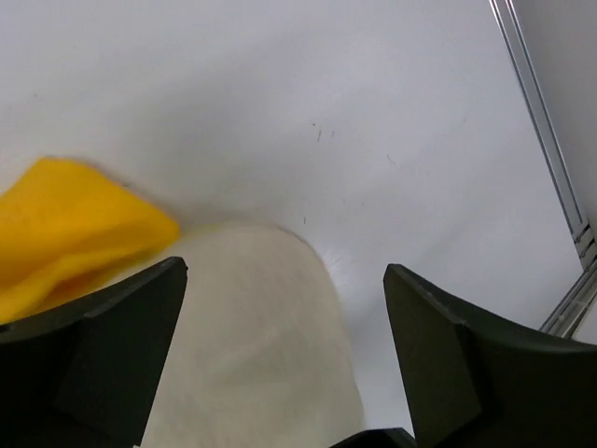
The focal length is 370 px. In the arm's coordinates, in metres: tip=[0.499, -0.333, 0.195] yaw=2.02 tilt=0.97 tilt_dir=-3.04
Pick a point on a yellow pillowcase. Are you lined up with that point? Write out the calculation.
Yellow pillowcase: at (73, 229)
Where the gripper would land if lowered vertically: (201, 247)
Error right in the picture ≈ -0.090 m
Error up in the picture ≈ 0.014 m
Picture right, in the arm's axes = (cos(yaw), sin(yaw)) = (cos(2.02), sin(2.02)) = (-0.434, 0.901)
Picture up, in the arm's axes = (-sin(yaw), cos(yaw)) = (-0.901, -0.434)
Move = error right × picture right + error up × picture up = -0.090 × (-0.434, 0.901) + 0.014 × (-0.901, -0.434) = (0.026, -0.087) m
New position = tip + move = (0.499, -0.333) + (0.026, -0.087) = (0.525, -0.420) m
Distance to move = √(0.026² + (-0.087)²) = 0.091 m
Lined up (within 0.02 m)? 0.091 ≥ 0.02, so no
